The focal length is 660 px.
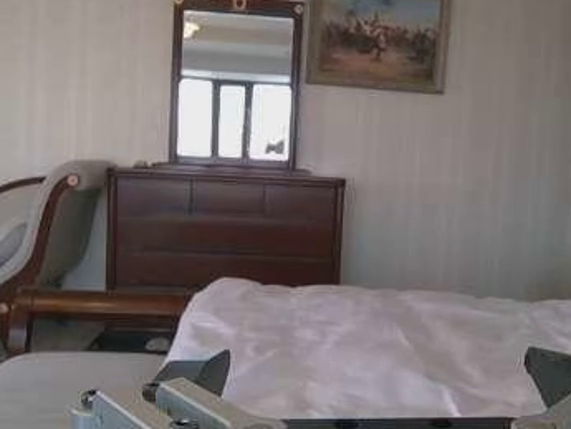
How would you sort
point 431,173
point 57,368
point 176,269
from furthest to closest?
point 431,173 → point 176,269 → point 57,368

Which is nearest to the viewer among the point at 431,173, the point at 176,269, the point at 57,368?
the point at 57,368

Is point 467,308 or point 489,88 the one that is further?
point 489,88

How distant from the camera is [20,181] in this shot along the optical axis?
355.5 centimetres

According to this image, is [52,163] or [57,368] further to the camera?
[52,163]

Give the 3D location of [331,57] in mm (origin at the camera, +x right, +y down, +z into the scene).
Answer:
(260, -870, 3597)

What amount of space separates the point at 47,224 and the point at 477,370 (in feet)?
7.396

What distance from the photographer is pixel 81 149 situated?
3.588 metres

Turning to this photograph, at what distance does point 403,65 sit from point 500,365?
2.698 m

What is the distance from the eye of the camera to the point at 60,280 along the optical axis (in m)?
3.399

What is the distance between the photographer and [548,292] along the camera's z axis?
3.769m

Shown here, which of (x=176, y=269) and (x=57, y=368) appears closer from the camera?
(x=57, y=368)

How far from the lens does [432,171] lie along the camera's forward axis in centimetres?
368.6

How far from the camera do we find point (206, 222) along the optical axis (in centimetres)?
318.7

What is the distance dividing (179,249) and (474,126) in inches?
70.56

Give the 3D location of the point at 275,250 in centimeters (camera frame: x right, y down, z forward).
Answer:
(-4.3, 17.8, 321.2)

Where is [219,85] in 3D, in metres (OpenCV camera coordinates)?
(-0.350, -0.696, 3.560)

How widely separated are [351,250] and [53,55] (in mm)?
1910

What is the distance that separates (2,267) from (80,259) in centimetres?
59.4

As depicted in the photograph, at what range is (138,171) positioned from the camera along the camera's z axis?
10.355ft

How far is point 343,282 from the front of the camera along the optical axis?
12.171 ft

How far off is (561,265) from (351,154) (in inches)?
56.34

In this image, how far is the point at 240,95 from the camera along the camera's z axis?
357.2 centimetres
